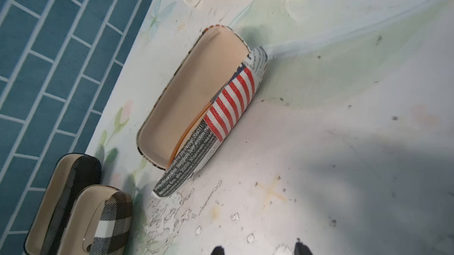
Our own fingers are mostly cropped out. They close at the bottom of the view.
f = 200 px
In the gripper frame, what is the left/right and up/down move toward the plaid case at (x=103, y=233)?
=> Left 16.7cm and down 9.6cm
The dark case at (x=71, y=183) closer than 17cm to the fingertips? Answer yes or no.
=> No
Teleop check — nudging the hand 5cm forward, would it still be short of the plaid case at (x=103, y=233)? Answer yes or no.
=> Yes
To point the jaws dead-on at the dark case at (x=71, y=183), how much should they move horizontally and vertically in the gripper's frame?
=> Left 27.3cm and down 10.1cm
